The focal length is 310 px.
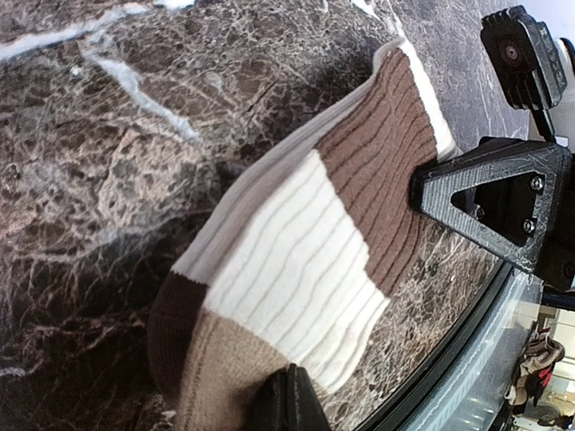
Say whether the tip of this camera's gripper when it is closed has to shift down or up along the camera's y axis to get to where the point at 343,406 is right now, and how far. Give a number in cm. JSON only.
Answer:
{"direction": "down", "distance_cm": 3.8}

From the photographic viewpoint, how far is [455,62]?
0.556 ft

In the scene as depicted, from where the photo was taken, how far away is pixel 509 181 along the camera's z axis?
12.9 centimetres

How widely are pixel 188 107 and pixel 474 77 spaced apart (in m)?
0.227

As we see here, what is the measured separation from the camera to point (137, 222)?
71 millimetres

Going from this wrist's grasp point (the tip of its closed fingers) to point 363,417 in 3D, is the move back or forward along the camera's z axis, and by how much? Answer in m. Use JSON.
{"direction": "forward", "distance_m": 0.047}

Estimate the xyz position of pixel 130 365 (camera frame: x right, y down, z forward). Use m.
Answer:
(-0.041, 0.040, 0.071)

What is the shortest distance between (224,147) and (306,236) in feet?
0.110

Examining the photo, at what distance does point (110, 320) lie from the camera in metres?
0.068

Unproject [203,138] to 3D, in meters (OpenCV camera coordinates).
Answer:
(-0.020, -0.021, 0.079)

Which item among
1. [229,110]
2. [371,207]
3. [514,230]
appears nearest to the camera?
[229,110]

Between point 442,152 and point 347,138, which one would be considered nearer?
point 347,138

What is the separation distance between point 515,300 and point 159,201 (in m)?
0.447

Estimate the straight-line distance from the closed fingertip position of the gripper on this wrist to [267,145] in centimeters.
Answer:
7.3

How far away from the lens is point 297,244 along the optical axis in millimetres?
83

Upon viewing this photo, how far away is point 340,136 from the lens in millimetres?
90

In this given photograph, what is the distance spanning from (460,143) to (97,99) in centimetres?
19.7

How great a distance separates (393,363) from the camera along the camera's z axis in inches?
5.75

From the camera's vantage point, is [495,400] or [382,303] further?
[495,400]

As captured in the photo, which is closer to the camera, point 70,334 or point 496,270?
point 70,334

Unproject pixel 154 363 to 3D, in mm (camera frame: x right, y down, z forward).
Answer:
(-33, 38, 70)

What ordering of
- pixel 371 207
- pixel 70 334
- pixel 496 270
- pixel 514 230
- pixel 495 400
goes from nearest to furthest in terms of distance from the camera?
pixel 70 334 < pixel 371 207 < pixel 514 230 < pixel 496 270 < pixel 495 400

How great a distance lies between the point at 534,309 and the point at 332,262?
0.743 metres

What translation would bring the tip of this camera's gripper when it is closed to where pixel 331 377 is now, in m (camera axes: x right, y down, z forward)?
(0.017, 0.008, 0.013)

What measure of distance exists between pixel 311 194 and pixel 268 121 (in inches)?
1.03

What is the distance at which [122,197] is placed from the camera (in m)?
0.068

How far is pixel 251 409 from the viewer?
0.071m
